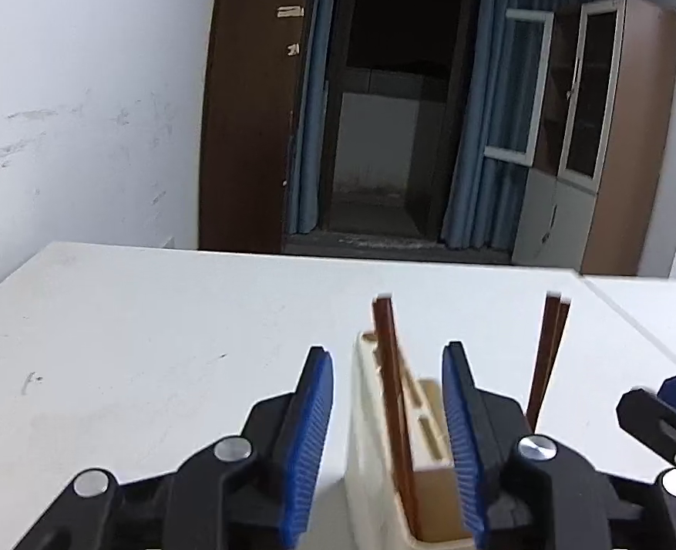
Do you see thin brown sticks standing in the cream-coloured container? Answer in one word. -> Yes
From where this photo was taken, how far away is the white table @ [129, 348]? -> 0.55 m.
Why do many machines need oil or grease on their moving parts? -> Oil or grease reduces friction between moving parts, so they wear less and stay cooler.
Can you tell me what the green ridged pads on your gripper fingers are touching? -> The ridged pads on my gripper fingers are blue, not green, and they don't appear to be gripping anything.
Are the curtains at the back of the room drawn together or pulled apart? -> The curtains are pulled apart, leaving the opening between them uncovered.
